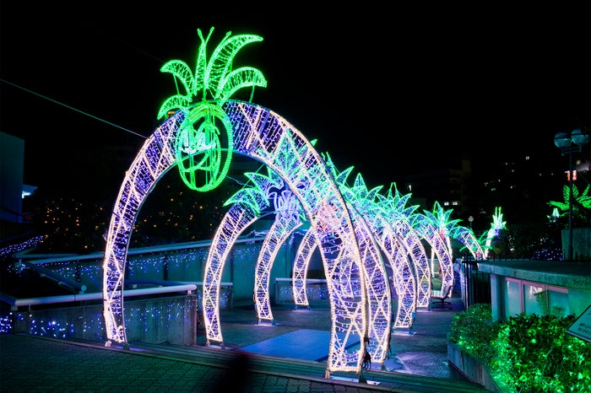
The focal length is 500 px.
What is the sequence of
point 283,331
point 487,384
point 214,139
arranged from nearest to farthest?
point 487,384
point 214,139
point 283,331

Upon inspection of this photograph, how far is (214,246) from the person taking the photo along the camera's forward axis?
13.1 m

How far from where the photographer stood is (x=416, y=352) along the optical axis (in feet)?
39.1

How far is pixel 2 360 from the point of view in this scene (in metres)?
7.16

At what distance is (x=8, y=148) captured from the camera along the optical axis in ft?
70.6

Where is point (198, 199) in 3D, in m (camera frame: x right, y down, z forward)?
(-4.49, 0.14, 23.17)

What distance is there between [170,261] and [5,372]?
43.6ft

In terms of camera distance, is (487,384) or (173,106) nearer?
(487,384)

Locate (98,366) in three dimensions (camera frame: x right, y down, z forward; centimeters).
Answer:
(-275, 237, 696)

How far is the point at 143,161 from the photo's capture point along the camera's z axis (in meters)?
9.15

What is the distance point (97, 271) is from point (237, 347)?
662 cm

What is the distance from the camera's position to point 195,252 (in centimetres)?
2086

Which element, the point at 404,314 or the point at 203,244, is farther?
the point at 203,244

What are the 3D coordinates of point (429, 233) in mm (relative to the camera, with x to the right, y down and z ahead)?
(6286, 1725, 23453)

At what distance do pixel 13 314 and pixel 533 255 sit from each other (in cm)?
1433

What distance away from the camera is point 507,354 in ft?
18.5

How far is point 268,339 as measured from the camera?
43.5 ft

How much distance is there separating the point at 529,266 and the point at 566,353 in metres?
3.16

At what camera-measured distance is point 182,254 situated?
2030cm

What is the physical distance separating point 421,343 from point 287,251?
1295cm

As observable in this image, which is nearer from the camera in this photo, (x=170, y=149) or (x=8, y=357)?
(x=8, y=357)

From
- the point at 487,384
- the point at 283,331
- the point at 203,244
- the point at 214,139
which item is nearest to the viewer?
the point at 487,384

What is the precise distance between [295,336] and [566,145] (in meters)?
8.10
